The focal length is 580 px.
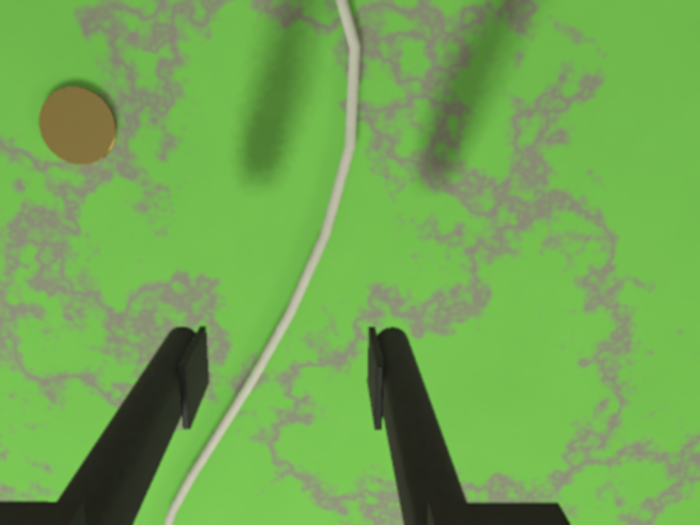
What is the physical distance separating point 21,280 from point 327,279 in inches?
4.28

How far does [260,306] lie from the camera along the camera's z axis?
207mm

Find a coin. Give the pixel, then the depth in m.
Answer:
(78, 126), 0.184 m

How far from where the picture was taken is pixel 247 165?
19.3 centimetres

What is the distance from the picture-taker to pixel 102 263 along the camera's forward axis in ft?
0.655

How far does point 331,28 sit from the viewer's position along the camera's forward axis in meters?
0.182

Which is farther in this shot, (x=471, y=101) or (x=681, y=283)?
(x=681, y=283)

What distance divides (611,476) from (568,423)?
31 millimetres

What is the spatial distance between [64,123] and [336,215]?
3.69 inches

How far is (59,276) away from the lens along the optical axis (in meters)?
0.200

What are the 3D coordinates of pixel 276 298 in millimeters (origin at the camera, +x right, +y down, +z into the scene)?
(-27, 13, 206)

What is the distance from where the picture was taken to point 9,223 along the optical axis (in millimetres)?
194

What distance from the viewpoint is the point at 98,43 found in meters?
0.180

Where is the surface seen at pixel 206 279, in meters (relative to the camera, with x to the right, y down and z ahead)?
(-0.051, 0.006, 0.203)

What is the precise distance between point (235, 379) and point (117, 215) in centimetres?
7.3

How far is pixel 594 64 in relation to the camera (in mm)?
189
